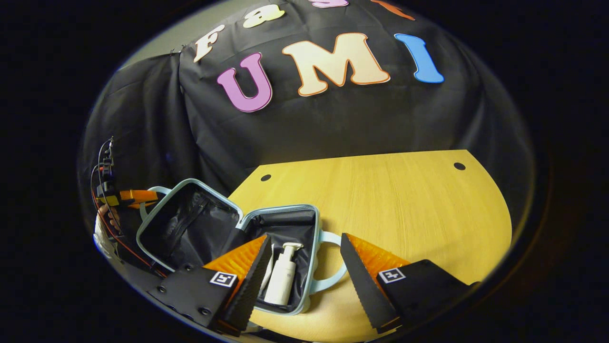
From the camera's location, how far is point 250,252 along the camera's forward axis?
0.112 meters

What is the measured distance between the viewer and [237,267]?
0.283 feet

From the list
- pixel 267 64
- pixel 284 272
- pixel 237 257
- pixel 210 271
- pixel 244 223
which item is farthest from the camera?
pixel 267 64

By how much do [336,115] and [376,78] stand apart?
0.270 meters

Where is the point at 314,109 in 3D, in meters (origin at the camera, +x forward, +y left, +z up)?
(0.630, -0.043, 0.341)

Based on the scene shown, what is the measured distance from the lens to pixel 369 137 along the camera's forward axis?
2.091ft

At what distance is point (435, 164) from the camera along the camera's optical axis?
46.4 cm

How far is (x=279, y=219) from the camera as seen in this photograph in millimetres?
417

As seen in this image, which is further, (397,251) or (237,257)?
(397,251)

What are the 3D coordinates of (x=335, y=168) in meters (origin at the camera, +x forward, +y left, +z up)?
(0.677, -0.137, 0.039)

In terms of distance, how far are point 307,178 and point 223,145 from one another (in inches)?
26.25

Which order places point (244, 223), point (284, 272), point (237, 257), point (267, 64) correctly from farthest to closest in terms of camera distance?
point (267, 64)
point (244, 223)
point (284, 272)
point (237, 257)

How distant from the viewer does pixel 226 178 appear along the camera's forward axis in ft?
3.528

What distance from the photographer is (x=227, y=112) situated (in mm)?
746

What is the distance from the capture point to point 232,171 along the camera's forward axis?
1.045m

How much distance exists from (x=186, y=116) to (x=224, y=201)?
904mm

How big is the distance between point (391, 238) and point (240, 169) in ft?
3.295

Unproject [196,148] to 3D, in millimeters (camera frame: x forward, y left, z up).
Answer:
(886, 784, 227)

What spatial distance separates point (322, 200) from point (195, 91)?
1.115 metres

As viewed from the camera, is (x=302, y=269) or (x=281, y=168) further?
(x=281, y=168)

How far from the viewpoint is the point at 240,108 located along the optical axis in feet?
2.343

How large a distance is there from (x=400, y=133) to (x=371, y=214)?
45.8cm

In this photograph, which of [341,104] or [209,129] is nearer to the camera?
[341,104]
